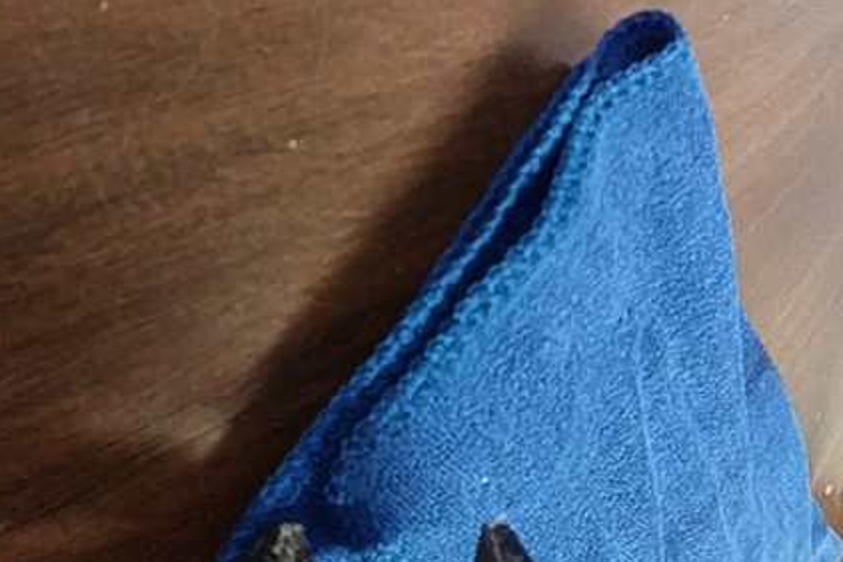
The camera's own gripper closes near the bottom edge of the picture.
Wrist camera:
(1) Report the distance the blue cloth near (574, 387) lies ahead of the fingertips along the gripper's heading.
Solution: ~4.0 cm
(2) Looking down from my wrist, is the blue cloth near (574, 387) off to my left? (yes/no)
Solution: no
